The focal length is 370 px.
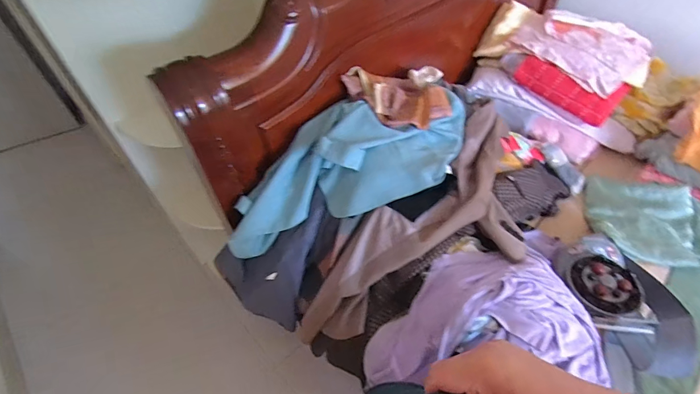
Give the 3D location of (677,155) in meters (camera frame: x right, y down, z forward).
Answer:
(0.961, -0.121, 1.072)

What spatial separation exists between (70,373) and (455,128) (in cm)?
222.2

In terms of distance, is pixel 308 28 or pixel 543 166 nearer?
pixel 308 28

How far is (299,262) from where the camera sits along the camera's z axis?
100.7cm

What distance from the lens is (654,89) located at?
1197mm

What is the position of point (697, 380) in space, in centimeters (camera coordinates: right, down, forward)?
(75.9, 40.0, 79.9)

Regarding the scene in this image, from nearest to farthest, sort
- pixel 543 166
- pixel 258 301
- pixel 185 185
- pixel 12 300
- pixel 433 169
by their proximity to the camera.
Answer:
pixel 433 169
pixel 258 301
pixel 543 166
pixel 185 185
pixel 12 300

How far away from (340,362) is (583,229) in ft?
2.686

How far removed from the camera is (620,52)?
1170 millimetres

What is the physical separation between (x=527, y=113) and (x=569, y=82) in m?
0.151

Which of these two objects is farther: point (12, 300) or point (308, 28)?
point (12, 300)

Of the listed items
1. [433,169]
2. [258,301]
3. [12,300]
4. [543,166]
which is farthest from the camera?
[12,300]

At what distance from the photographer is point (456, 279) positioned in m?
0.845

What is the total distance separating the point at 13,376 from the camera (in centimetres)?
127.2

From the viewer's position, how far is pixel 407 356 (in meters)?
0.854

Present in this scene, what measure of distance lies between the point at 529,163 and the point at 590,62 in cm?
38.8

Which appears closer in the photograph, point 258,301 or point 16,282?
point 258,301

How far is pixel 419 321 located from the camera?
865 mm

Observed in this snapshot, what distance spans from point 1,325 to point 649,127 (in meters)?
2.487

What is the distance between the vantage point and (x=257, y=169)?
989 mm

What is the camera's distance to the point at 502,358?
289mm

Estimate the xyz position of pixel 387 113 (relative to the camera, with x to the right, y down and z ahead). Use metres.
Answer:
(0.103, -0.229, 0.995)

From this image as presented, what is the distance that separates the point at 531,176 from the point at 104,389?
2.464 meters
